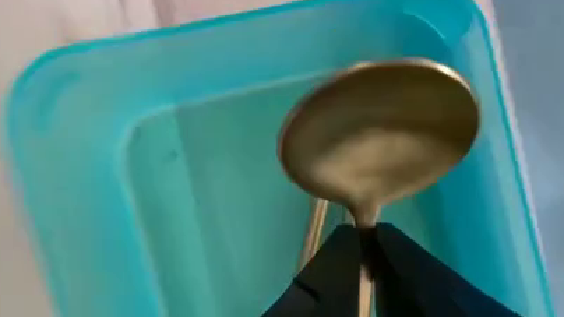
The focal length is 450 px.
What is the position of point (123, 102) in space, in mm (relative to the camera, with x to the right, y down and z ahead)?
(-60, -21, 179)

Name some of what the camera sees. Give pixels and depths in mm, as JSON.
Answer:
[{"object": "gold spoon", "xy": [380, 131], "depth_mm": 95}, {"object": "bowl", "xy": [238, 208], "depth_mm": 179}]

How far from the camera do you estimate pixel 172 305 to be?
177 mm

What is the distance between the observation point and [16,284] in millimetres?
174

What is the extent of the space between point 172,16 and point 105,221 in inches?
3.26

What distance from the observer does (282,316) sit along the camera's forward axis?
6.3cm

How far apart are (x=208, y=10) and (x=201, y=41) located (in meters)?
0.013

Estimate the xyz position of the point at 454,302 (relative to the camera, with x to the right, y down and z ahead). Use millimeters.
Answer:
(26, 21, 65)

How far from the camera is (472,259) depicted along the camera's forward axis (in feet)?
0.534

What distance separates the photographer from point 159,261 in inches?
6.99

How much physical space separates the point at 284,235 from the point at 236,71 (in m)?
0.067

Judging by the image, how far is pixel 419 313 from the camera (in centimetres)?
6.4

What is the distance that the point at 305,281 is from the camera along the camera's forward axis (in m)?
0.074

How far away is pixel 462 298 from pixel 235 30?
0.145 metres

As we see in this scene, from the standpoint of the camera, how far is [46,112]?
0.579 ft
